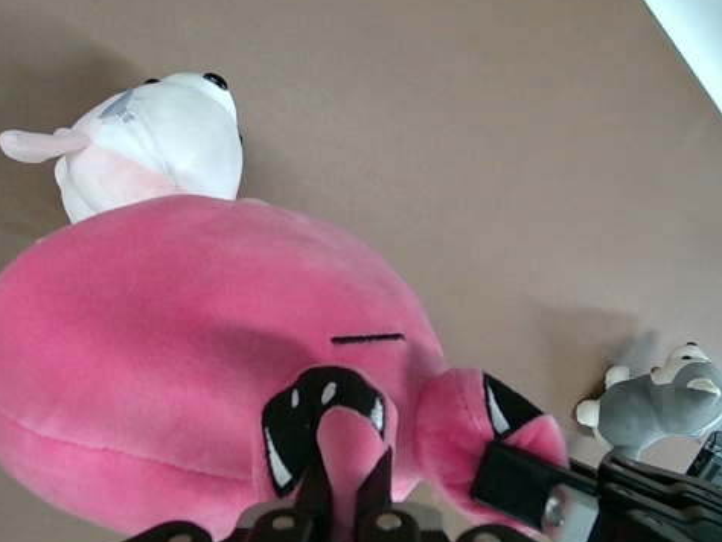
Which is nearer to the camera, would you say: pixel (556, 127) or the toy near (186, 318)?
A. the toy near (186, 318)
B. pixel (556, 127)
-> A. the toy near (186, 318)
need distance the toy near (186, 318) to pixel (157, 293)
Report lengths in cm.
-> 1.3 cm.
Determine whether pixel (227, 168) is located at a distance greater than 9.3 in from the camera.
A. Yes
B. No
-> A. Yes
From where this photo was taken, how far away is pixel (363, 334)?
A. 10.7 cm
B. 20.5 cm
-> B. 20.5 cm
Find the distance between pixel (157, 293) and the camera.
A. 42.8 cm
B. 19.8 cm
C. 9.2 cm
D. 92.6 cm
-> B. 19.8 cm
